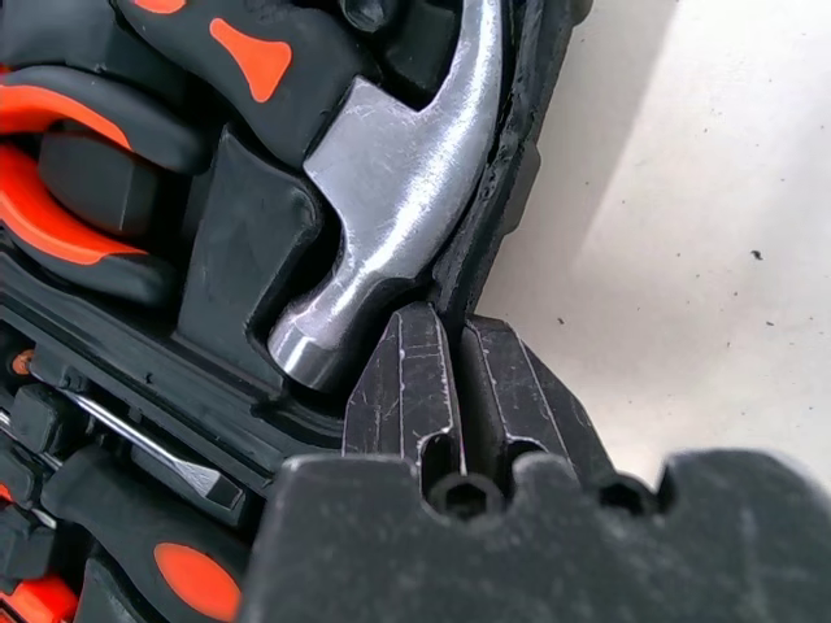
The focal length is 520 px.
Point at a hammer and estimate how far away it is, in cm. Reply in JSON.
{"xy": [396, 169], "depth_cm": 9.7}
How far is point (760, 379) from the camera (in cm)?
10.7
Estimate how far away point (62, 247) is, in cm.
12.6
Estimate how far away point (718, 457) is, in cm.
5.2
